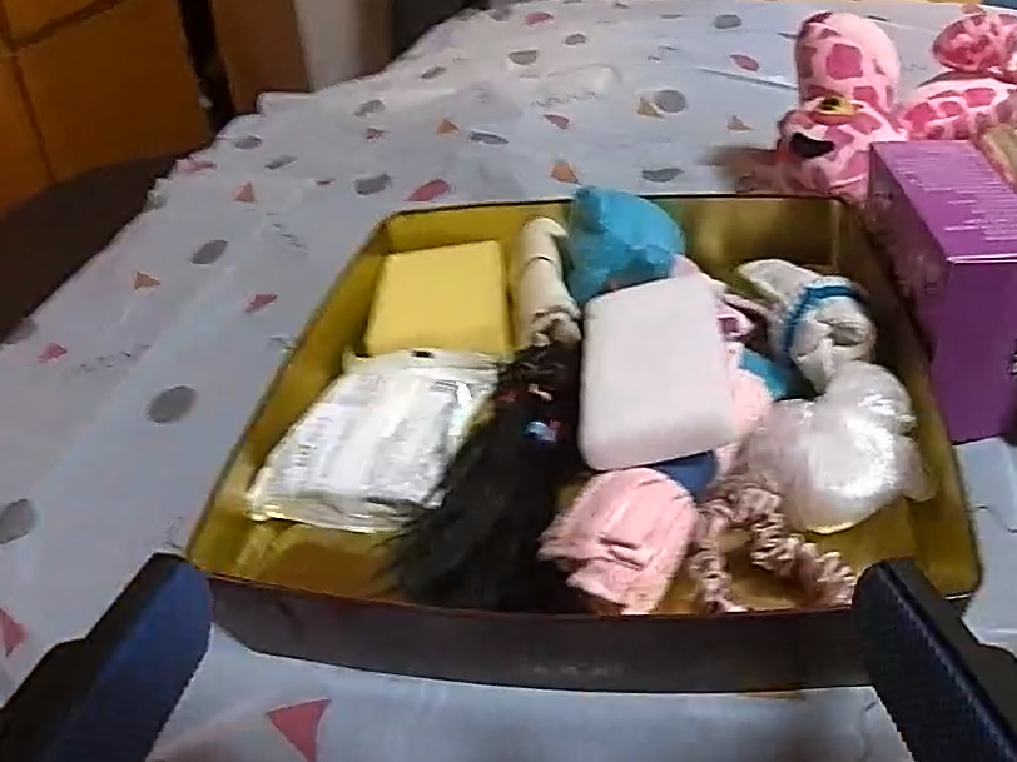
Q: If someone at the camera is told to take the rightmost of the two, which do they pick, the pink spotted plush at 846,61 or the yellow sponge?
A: the pink spotted plush
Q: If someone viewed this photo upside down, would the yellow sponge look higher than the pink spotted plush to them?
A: yes
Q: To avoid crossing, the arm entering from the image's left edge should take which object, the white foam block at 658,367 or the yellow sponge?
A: the yellow sponge
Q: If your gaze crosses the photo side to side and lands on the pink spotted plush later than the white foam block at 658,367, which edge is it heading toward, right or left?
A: right
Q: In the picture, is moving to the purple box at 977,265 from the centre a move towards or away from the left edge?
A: away from
